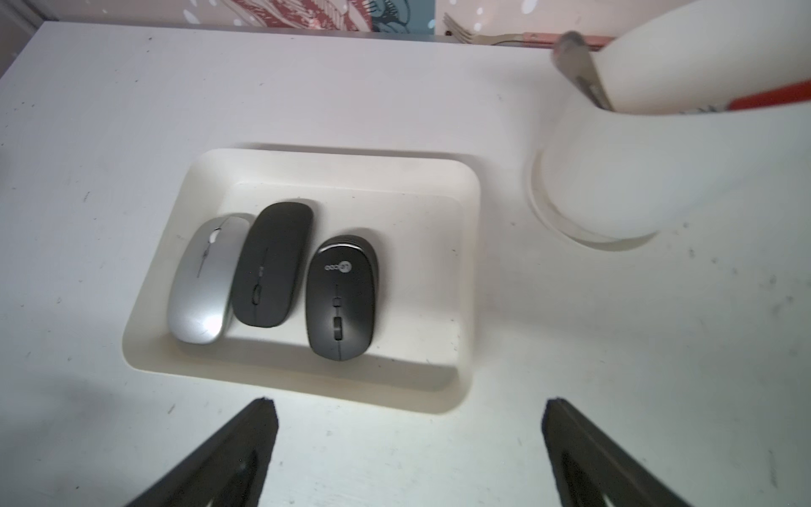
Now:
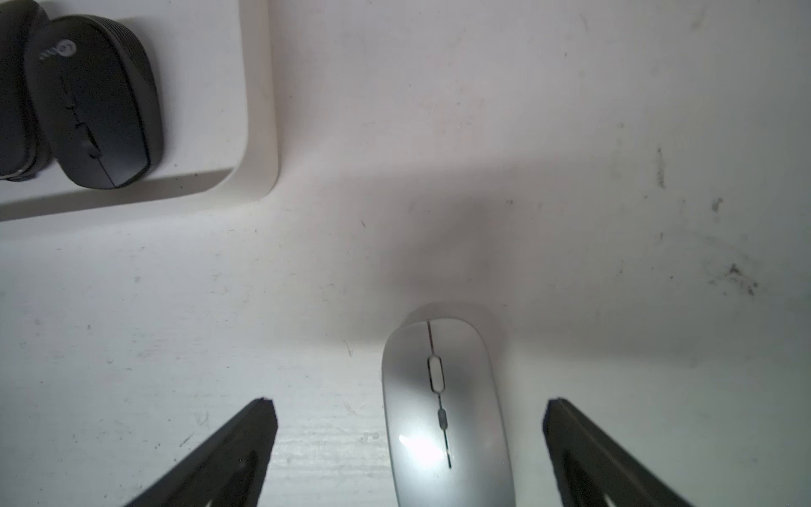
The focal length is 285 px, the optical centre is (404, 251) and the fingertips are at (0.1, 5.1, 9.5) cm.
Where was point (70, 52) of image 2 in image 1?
[347, 270]
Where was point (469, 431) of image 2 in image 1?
out of view
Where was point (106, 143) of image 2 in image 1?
[348, 332]
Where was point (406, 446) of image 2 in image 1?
out of view
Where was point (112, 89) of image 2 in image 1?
[363, 298]
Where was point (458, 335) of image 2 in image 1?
out of view
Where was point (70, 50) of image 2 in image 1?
[347, 268]
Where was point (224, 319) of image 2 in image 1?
[394, 493]
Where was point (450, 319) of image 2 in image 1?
out of view
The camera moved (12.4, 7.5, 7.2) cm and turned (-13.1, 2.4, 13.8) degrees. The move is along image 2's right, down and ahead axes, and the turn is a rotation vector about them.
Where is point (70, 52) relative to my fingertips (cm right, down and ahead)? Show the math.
Match in image 1: (347, 270)
Lens distortion: small
Corrected for the turn = (347, 270) rotated by (13.1, -2.4, -13.8) degrees = (333, 220)
Shift in x = 333 - 70 = 263 px
Pixels from centre = 333 - 404 = -71 px
Depth = (focal length × move right - pixels from centre × move ahead) / shift = (285 × 12.4 - (-71) × 7.2) / 263 = (3534 - (-511.2)) / 263 = 4045.2 / 263 = 15.4 cm
Right of the camera ≈ -18.2 cm
Down from the camera ≈ -10.1 cm
Offset = (right, down, depth) - fingertips = (-18.2, -10.1, 15.4) - (0.1, 5.1, 9.5) = (-18.3, -15.2, 5.9) cm
Between the fingers? no
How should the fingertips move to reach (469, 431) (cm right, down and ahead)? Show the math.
Match in image 1: out of view, so can't triangulate
Estimated depth ≈ 13.3 cm
Right of the camera ≈ 3.0 cm
Down from the camera ≈ 7.9 cm
Offset = (right, down, depth) - fingertips = (3.0, 7.9, 13.3) - (0.1, 5.1, 9.5) = (2.9, 2.8, 3.8) cm
Between the fingers? no
